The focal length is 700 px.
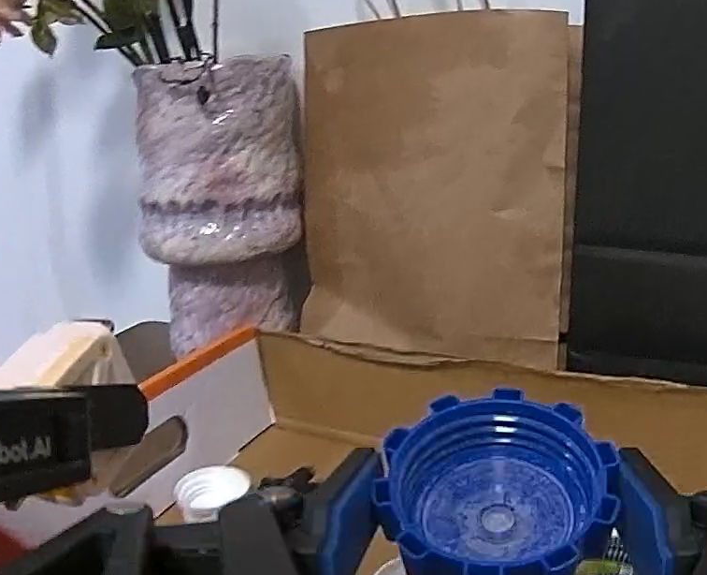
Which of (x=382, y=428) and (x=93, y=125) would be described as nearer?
(x=382, y=428)

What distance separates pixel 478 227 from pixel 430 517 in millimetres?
331

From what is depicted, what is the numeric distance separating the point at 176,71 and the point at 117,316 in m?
0.375

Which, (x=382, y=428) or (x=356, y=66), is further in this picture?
(x=356, y=66)

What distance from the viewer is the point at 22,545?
232 millimetres

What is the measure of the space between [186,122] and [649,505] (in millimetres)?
437

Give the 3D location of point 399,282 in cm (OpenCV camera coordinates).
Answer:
(3.2, -0.4, 48.6)

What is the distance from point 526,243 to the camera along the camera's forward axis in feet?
1.429

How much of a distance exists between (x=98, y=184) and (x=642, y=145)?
573mm

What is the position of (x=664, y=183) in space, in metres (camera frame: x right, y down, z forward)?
(0.166, -0.058, 0.346)

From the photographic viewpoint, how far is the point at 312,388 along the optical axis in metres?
0.434

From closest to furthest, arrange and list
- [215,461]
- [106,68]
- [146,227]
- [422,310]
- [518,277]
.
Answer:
[215,461], [518,277], [422,310], [146,227], [106,68]

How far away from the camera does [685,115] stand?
1.090 ft

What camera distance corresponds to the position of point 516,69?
422 mm

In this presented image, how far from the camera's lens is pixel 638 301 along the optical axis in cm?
36.7

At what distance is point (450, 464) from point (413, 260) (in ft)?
1.111

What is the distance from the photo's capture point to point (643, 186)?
0.352 meters

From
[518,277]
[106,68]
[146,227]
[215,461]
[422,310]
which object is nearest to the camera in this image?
[215,461]

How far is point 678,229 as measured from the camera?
1.142ft

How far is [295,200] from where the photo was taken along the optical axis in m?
0.535

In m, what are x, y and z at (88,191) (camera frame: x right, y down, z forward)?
(-0.298, -0.104, 0.729)

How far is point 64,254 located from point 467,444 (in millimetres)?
740
